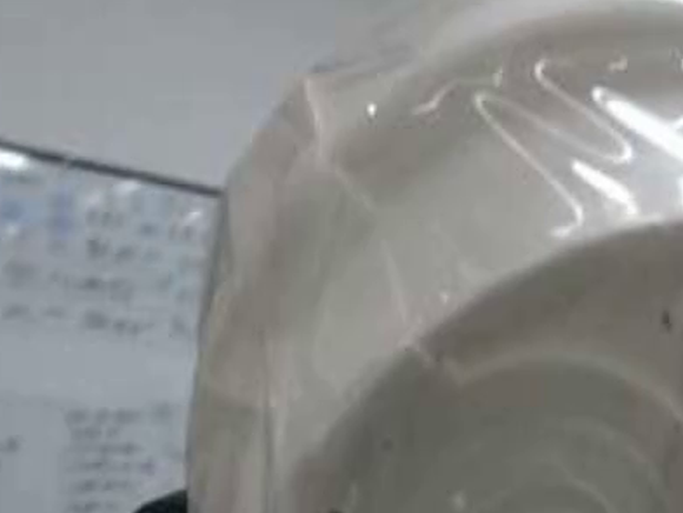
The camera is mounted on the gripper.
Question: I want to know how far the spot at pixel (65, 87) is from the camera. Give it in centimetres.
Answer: 269.1

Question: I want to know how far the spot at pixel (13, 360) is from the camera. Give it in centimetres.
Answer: 246.5

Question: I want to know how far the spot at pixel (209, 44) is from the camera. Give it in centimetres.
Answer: 301.7

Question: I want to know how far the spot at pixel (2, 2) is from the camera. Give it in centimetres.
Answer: 261.0

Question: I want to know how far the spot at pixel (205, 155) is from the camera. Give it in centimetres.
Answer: 296.0

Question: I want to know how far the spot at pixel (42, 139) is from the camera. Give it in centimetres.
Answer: 263.7

